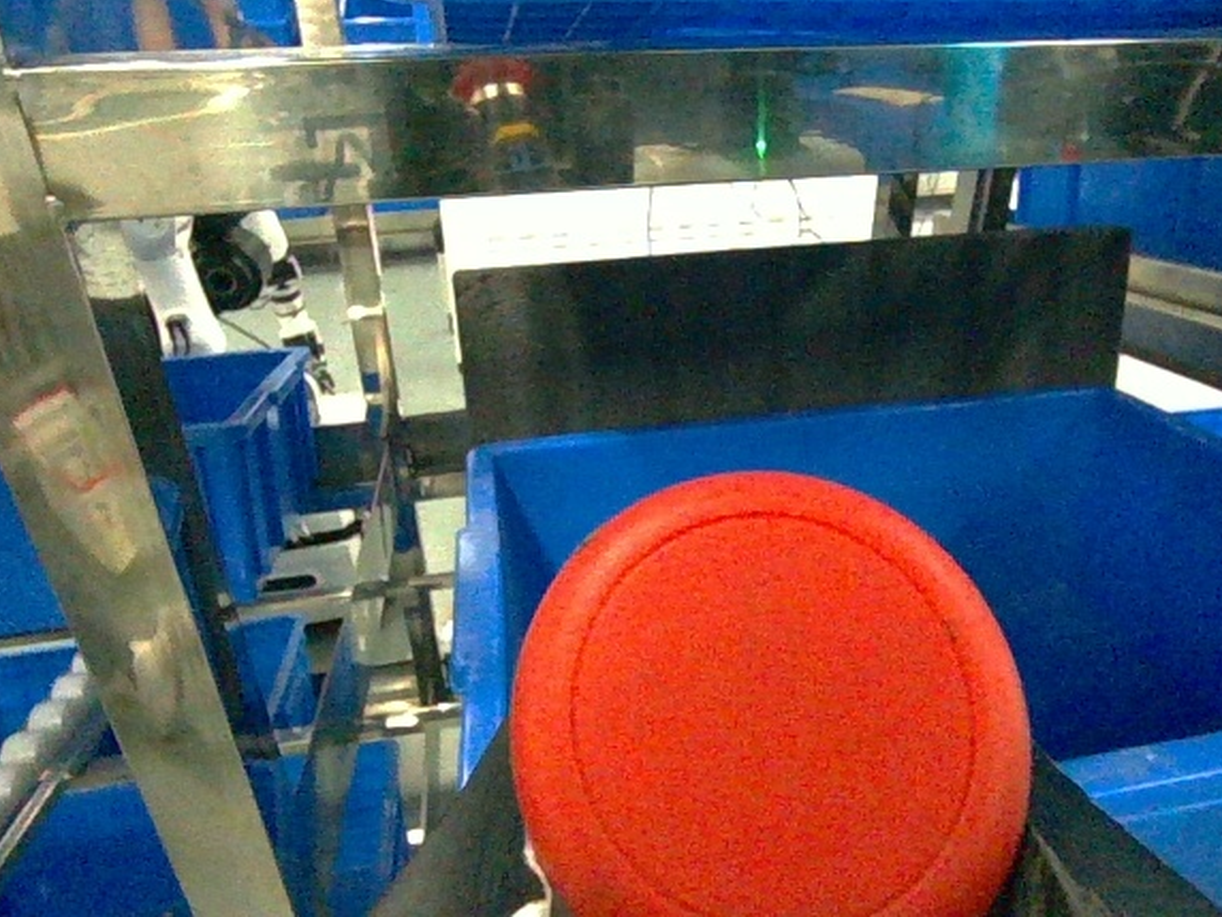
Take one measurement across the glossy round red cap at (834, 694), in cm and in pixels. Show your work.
Actual span ≈ 3.9 cm
Endpoints: (515, 694), (1020, 694)
Apparent span = 1020 - 515 = 505 px
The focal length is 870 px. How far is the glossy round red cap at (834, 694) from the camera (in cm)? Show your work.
Depth = focal length · actual span / apparent span = 870 · 3.9 / 505 = 6.7 cm
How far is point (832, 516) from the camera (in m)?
0.07
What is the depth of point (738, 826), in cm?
6.3
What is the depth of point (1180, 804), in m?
0.28
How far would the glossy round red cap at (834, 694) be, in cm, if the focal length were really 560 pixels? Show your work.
Depth = focal length · actual span / apparent span = 560 · 3.9 / 505 = 4.3 cm
